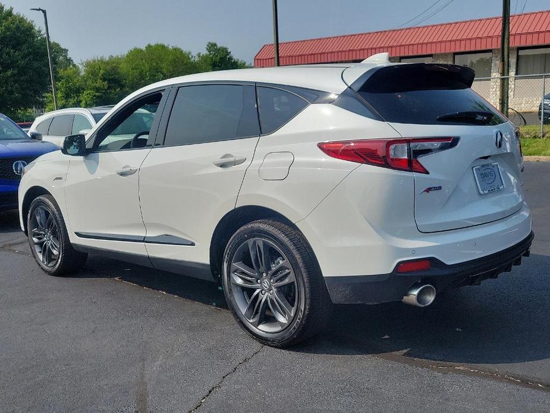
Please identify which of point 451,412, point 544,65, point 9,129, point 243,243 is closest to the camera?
point 451,412

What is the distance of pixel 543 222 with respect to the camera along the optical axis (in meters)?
6.77

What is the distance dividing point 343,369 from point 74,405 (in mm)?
1472

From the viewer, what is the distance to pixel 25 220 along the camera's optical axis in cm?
591

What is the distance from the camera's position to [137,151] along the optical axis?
446 cm

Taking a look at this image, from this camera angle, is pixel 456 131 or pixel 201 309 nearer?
pixel 456 131

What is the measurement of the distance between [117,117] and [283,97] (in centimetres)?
186

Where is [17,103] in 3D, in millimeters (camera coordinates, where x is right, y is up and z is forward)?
(-17021, 6781, 38188)

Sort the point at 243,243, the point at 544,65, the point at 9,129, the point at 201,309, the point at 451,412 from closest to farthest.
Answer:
the point at 451,412 → the point at 243,243 → the point at 201,309 → the point at 9,129 → the point at 544,65

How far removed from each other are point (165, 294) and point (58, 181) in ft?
4.86

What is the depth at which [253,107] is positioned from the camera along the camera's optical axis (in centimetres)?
377

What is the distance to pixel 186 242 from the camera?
13.3 feet

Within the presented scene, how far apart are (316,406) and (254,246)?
1.10 metres

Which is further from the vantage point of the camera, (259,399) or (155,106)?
(155,106)

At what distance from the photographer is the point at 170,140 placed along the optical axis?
4.24 meters

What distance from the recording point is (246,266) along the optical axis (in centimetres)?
373

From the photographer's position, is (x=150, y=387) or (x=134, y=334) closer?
(x=150, y=387)

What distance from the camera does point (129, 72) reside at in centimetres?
7956

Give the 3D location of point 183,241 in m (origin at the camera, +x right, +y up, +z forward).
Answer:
(-0.65, -0.25, 4.07)

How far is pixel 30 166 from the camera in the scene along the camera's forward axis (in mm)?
5707

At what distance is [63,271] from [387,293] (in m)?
3.44

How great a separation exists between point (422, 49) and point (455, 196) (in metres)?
29.7

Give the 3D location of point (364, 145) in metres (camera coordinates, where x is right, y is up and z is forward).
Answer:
(0.48, 0.33, 3.13)
